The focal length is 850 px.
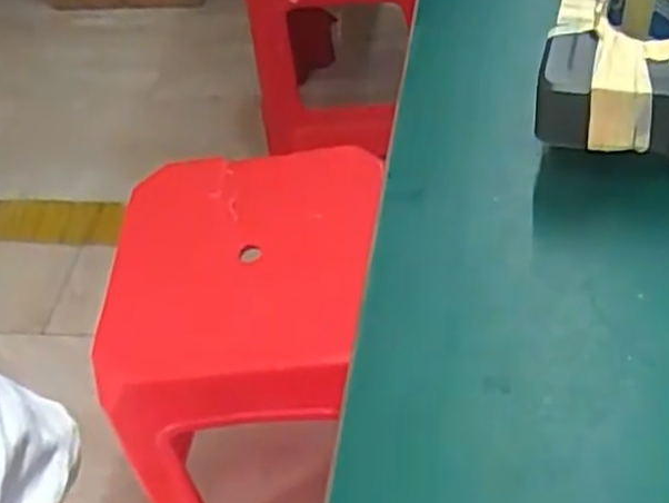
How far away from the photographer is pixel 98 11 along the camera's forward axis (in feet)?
7.633

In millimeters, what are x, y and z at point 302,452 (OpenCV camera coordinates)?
(-42, 279, 1203)

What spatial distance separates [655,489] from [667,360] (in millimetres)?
66

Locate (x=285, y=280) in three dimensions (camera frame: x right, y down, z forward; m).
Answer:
(-0.049, 0.030, 0.875)

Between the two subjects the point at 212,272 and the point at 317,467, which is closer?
the point at 212,272

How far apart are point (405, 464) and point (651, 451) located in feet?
0.428

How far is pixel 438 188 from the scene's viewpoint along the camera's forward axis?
1.764ft

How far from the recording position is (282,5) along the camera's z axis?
1.380 m

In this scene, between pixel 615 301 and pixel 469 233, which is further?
pixel 469 233

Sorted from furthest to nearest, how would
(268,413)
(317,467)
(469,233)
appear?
(317,467), (268,413), (469,233)

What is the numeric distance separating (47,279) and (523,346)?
4.122 feet

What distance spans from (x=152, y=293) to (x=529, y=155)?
0.493m

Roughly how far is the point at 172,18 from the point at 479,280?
1850mm

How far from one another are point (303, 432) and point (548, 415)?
79.3cm

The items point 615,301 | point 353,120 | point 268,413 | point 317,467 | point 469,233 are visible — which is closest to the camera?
point 615,301

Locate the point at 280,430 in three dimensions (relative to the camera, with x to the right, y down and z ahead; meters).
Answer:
(-0.073, 0.248, 1.208)

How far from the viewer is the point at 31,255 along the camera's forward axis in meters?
1.616

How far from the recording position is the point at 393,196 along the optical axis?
0.542 metres

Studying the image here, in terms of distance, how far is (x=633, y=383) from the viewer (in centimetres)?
43.4

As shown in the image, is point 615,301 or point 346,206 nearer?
point 615,301

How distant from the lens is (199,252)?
0.923 metres

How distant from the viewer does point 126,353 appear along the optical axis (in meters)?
0.850

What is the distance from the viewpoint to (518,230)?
0.515 metres
